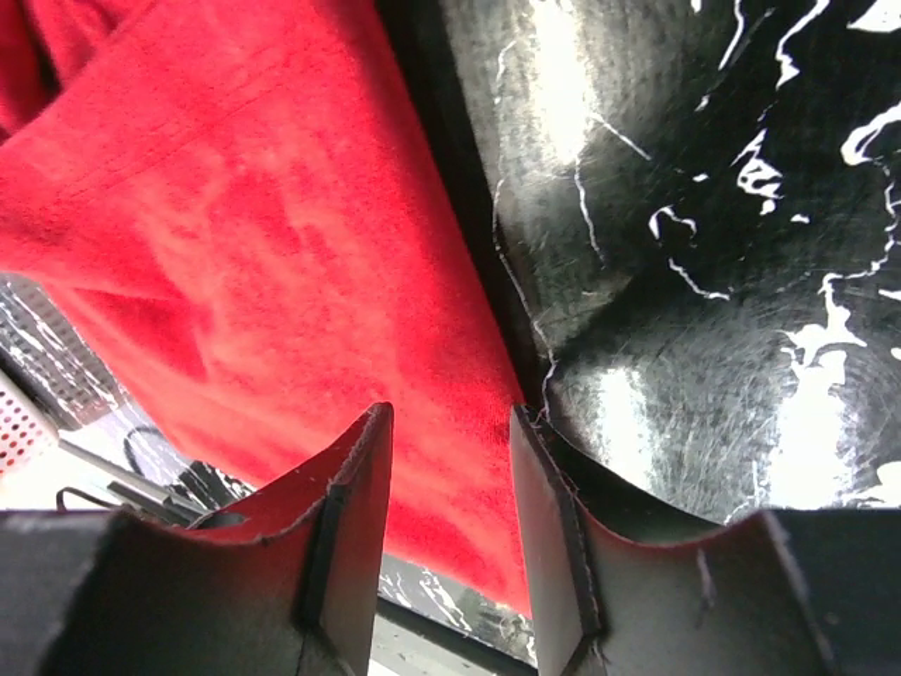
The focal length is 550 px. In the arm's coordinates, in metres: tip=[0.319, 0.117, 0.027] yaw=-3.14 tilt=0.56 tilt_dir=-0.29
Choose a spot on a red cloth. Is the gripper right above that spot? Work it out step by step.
Red cloth: pixel (223, 197)
Going straight down, the gripper lands at: (462, 399)
Offset right in the picture: about -0.072 m
Offset up in the picture: about 0.046 m
Picture right, in the arm's axes = (cos(yaw), sin(yaw)) = (cos(-3.14), sin(-3.14)) = (-1.000, -0.002)
Picture up, in the arm's axes = (-sin(yaw), cos(yaw)) = (0.002, -1.000)
Move = offset right * picture right + offset up * picture up = -0.072 * (-1.000, -0.002) + 0.046 * (0.002, -1.000) = (0.072, -0.046) m
New position = tip + move = (0.319, 0.117) + (0.072, -0.046) = (0.391, 0.071) m
Length of the move = sqrt(0.072^2 + (-0.046)^2) = 0.085 m
Lined up (within 0.02 m)? 0.085 >= 0.02, so no
